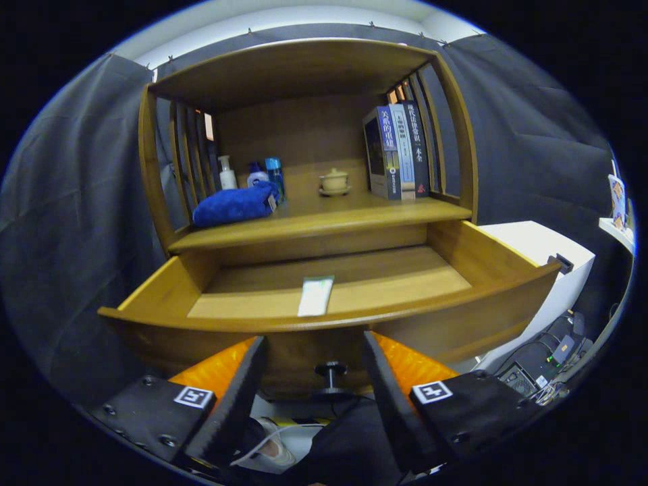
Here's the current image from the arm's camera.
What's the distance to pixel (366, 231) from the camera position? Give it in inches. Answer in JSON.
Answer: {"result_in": 18.4}
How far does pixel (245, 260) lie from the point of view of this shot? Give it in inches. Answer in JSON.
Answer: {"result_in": 18.6}
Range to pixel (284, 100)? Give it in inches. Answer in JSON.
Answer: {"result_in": 21.4}
